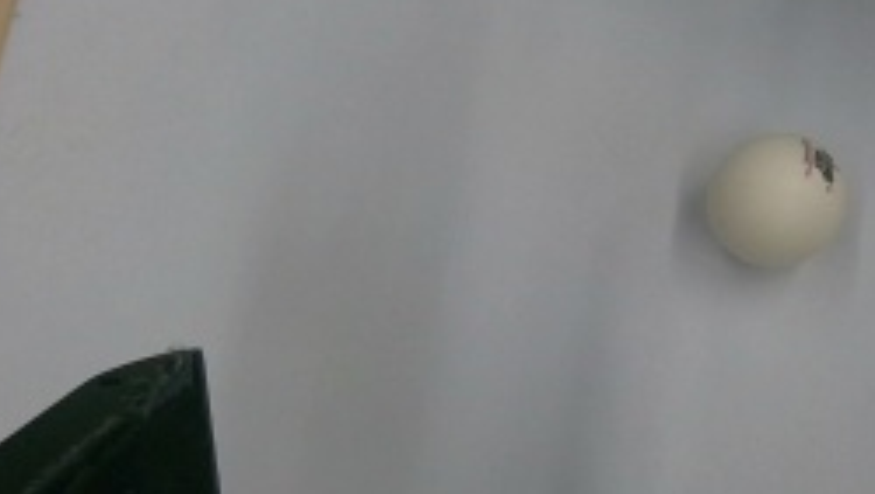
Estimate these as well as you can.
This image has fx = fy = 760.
1. I'm wondering whether the ball is less wide than 1 inch. (Y/N)
N.
2. Camera-to-ball range in inches? A rough figure will do.
Around 9 inches.
